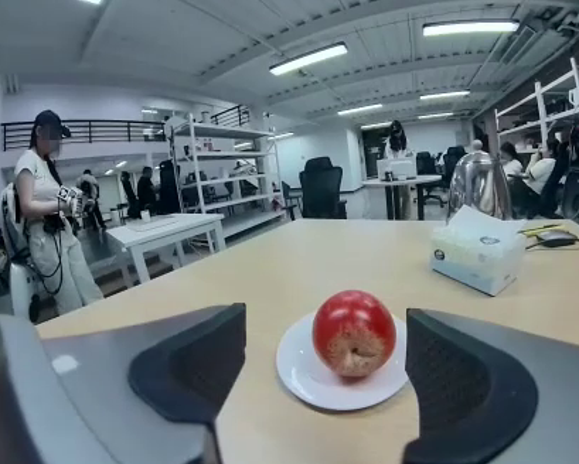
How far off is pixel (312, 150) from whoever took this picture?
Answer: 487cm
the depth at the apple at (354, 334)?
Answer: 16cm
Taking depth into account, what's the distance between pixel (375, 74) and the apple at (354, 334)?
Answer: 446cm
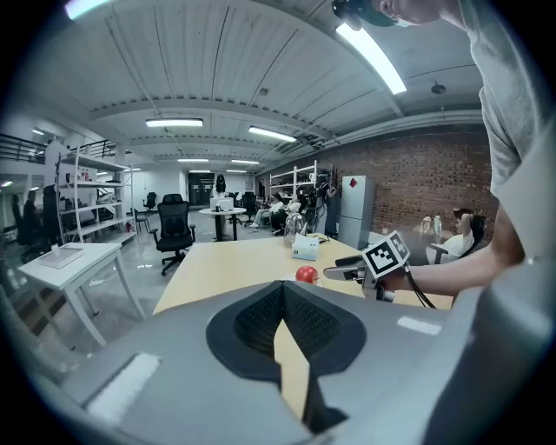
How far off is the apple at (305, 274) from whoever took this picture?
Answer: 40cm
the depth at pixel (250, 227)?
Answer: 405cm
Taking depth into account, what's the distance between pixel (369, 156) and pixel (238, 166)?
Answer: 461cm
